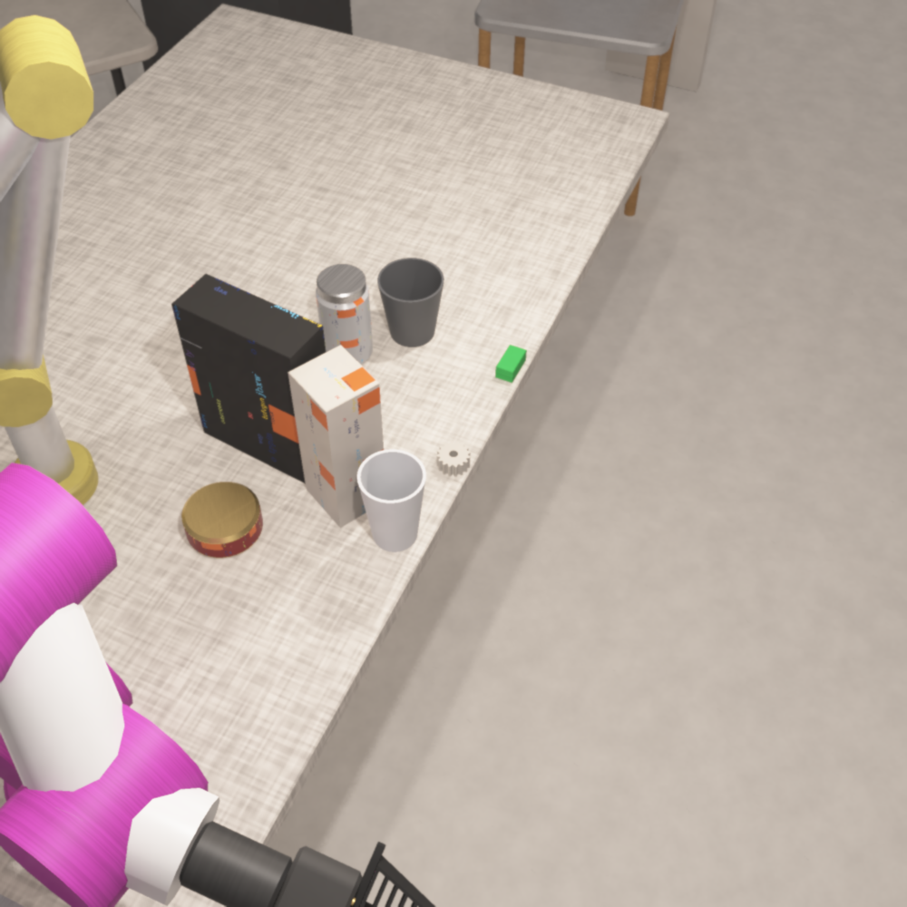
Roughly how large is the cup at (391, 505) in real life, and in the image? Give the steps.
True span ≈ 11.3 cm
Edge pixels: (391, 450), (391, 551)
Apparent span = 551 − 450 = 101 px
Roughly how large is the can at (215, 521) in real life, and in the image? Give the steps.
True span ≈ 8.3 cm
Edge pixels: (184, 529), (260, 510)
Apparent span = √((260 − 184)² + (529 − 510)²) = 78 px
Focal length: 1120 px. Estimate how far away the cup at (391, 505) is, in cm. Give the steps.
Depth = focal length × true span / apparent span = 1120 × 11.3 / 101 = 125.3 cm
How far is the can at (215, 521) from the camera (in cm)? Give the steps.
Depth = focal length × true span / apparent span = 1120 × 8.3 / 78 = 119.2 cm
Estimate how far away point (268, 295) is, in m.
1.496
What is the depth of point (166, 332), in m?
1.450
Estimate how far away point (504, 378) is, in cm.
139.3
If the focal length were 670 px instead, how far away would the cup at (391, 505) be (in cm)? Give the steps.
Depth = focal length × true span / apparent span = 670 × 11.3 / 101 = 75.0 cm
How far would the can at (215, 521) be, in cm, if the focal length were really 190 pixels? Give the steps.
Depth = focal length × true span / apparent span = 190 × 8.3 / 78 = 20.2 cm
